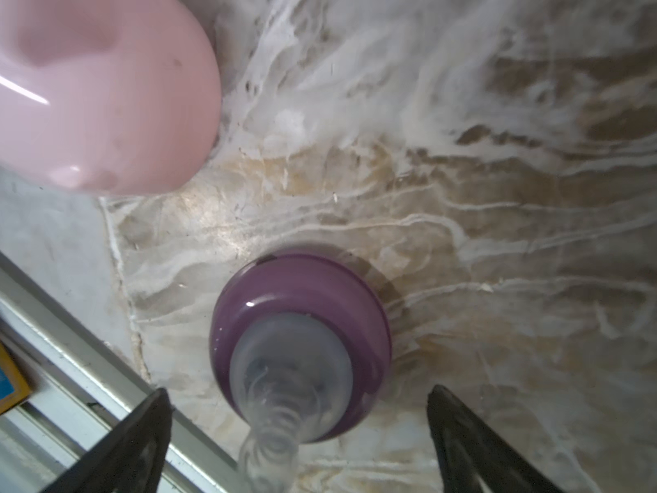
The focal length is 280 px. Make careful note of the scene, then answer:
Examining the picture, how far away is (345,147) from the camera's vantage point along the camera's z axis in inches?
3.79

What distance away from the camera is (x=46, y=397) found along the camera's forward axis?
12.5cm

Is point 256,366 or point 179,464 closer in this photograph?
point 256,366

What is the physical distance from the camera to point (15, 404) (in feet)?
0.37

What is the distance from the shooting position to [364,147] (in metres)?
0.10

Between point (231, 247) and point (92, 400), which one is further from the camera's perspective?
point (92, 400)

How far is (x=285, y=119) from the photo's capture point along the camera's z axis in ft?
0.31

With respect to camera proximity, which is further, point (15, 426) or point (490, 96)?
point (15, 426)

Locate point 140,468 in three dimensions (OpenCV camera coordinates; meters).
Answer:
(-0.055, 0.060, 0.075)

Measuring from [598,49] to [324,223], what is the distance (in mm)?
93

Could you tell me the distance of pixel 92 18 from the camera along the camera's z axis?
52mm

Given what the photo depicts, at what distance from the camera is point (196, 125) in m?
0.08

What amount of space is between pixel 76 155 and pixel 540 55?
5.20 inches

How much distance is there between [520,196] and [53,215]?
0.590ft

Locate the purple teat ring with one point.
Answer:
[296, 291]

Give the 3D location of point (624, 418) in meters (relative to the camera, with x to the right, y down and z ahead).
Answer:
(0.107, 0.059, 0.113)

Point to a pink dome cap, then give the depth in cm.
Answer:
(82, 97), 5.6 cm

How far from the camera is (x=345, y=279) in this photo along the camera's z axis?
93mm

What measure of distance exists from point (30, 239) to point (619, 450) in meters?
0.25
